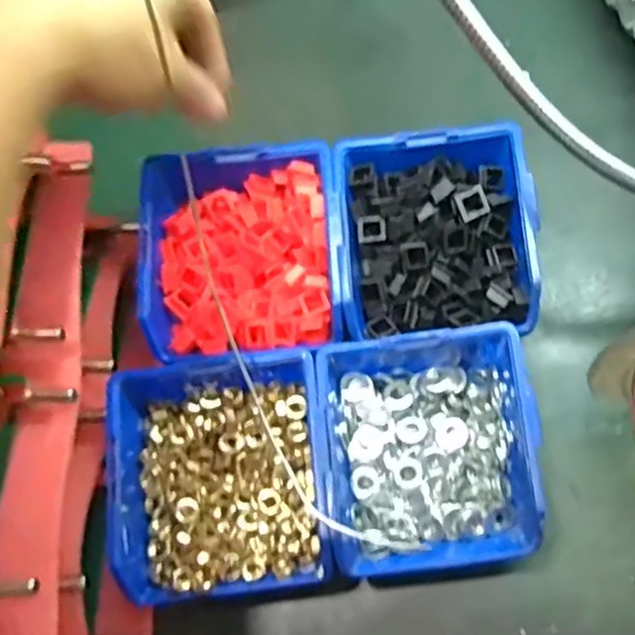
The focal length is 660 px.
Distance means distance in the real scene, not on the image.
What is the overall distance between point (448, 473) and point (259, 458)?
0.116m

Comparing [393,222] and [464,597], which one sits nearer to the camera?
[464,597]

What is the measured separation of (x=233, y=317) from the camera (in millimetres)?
428

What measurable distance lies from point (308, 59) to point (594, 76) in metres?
0.223

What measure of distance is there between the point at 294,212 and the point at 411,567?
0.235 meters

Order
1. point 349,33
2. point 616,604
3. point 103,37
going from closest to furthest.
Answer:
1. point 103,37
2. point 616,604
3. point 349,33

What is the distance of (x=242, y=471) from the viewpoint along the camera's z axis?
1.320ft

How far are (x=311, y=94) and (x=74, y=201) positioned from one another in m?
0.213

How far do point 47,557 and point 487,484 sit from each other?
0.240m

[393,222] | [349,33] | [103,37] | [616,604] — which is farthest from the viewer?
[349,33]

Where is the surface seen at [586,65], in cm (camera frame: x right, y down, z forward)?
(20.8, -18.6, 51.7)

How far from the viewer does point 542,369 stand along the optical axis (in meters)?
0.436

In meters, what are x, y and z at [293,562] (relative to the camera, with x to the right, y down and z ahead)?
(-0.013, 0.143, 0.368)

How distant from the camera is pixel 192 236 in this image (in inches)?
17.95

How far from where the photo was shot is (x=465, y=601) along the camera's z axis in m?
0.370

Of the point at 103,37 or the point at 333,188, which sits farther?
the point at 333,188

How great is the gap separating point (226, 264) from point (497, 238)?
0.174 metres

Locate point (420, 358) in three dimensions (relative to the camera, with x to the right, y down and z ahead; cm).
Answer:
(6.7, 2.8, 41.3)

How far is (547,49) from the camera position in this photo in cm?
53.4

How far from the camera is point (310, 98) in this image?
22.33 inches

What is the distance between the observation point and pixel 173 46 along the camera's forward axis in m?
0.364

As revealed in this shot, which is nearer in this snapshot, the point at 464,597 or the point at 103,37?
the point at 103,37

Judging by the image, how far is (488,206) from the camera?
1.372ft
